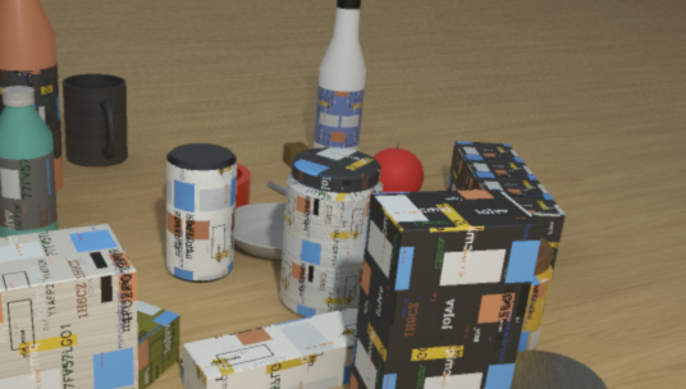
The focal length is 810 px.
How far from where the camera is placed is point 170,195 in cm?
73.9

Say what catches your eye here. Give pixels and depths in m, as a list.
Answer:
- box (439, 320): 0.522 m
- bottle (342, 79): 1.017 m
- jar (327, 229): 0.681 m

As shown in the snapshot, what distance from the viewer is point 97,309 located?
44.4 centimetres

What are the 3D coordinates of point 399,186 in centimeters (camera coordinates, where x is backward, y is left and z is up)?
(-96.3, -6.7, 1.0)

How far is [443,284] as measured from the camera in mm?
512

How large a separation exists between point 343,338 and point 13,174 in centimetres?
38.3

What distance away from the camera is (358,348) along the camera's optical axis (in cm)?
57.4

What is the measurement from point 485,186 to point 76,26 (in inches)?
51.17

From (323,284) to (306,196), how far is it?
81mm

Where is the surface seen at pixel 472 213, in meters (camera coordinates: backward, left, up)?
(-0.523, -0.082, -0.012)

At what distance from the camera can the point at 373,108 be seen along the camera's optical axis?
138.8 cm

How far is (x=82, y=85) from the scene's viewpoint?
1052 mm

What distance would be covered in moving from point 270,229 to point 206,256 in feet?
0.46

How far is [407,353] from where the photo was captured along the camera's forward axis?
1.723 ft

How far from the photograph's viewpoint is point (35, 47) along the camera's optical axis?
0.86 metres
